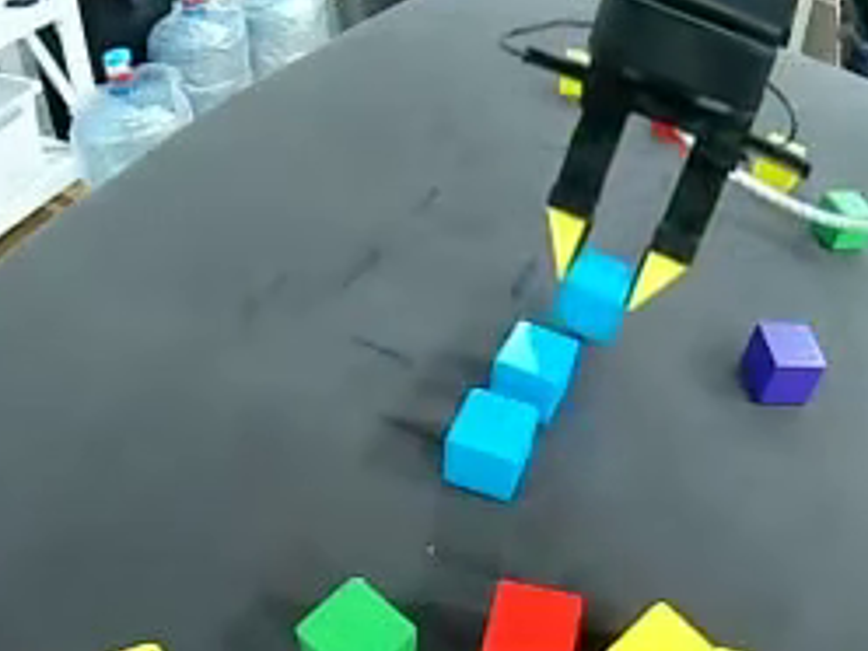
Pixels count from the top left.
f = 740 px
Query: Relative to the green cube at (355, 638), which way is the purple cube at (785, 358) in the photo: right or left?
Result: right
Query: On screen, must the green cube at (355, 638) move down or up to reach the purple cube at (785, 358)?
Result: up
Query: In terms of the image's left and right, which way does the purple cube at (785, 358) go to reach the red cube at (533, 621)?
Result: left
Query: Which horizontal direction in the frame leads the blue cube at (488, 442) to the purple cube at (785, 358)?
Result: right
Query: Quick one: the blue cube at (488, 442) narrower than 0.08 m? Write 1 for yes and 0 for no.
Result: 1
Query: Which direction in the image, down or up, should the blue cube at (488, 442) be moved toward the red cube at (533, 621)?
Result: down
